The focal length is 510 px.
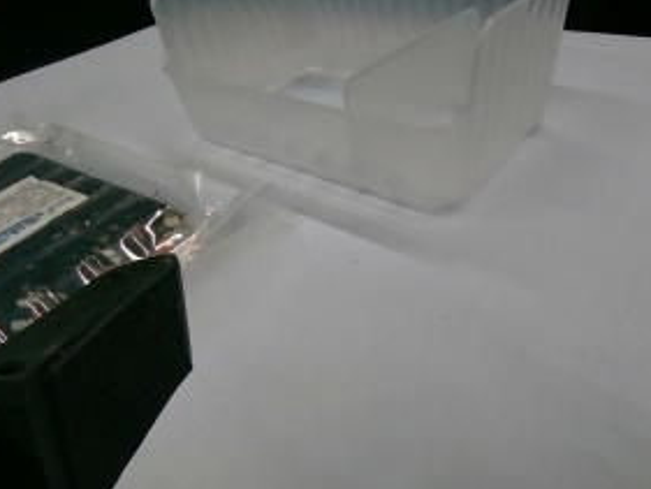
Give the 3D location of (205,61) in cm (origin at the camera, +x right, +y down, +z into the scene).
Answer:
(-8.2, -12.7, 36.4)

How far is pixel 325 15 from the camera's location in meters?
0.39

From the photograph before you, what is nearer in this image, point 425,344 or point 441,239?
point 425,344

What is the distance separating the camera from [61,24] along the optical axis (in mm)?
1236

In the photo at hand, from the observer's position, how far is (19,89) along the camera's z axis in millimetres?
512

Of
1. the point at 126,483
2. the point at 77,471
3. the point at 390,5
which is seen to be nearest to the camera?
the point at 77,471

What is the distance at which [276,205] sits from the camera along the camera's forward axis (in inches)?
11.22

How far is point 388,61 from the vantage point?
0.27m

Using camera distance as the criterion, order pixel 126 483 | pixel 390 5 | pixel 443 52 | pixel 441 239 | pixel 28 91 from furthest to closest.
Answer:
pixel 28 91 → pixel 390 5 → pixel 443 52 → pixel 441 239 → pixel 126 483

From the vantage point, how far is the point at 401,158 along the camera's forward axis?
0.24m

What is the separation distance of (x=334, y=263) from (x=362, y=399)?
76mm

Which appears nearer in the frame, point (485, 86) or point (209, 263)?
point (485, 86)

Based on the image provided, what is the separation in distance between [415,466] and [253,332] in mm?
89

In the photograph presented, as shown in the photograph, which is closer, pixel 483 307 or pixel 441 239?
pixel 483 307

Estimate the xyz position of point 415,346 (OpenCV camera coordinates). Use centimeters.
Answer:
(3.6, 4.0, 19.4)

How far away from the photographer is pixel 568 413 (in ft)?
0.53

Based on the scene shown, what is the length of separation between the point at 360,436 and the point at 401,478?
0.02 m

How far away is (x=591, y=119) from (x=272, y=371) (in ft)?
0.82

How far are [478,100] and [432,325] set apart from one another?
0.330 ft

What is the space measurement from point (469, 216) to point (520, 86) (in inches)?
2.89

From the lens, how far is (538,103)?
0.937 feet

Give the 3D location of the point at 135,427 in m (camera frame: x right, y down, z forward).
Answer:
(-0.027, 0.027, 0.076)

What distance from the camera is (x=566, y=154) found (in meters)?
0.28
